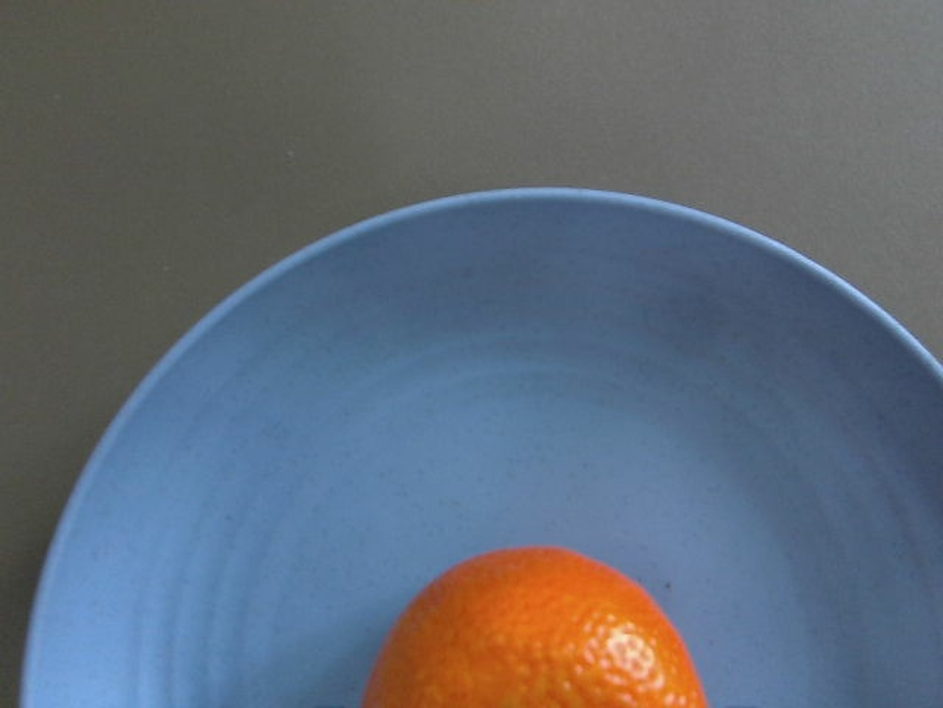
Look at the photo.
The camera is eighteen centimetres above the table.
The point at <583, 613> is five centimetres above the table.
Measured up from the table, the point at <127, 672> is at two centimetres.
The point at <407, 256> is three centimetres above the table.
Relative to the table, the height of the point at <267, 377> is two centimetres.
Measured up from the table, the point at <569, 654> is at five centimetres.
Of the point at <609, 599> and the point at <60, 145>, the point at <609, 599> is higher.
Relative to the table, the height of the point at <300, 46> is zero centimetres.
